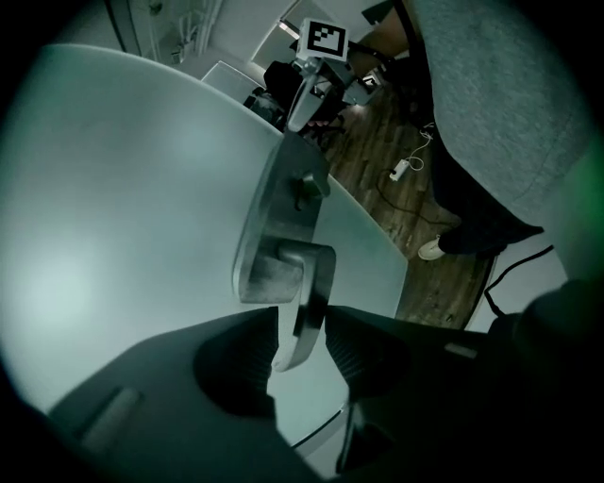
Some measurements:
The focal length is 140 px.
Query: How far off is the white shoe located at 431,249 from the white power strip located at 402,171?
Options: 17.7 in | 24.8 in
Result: 24.8 in
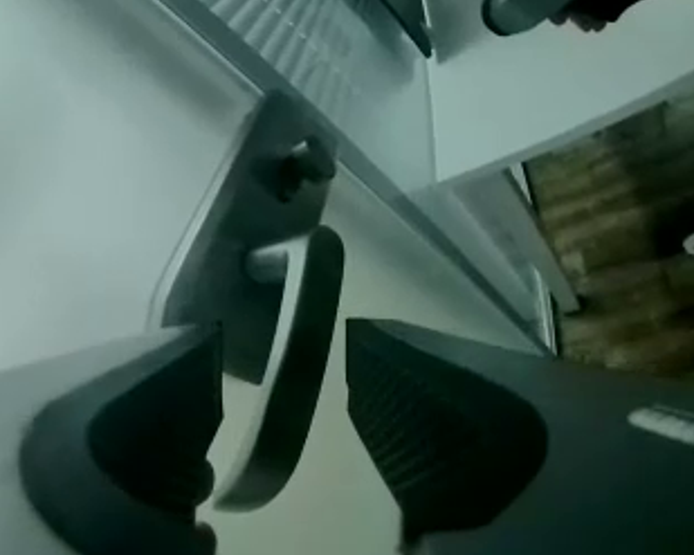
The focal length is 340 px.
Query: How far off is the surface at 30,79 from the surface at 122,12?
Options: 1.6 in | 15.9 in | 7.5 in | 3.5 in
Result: 3.5 in
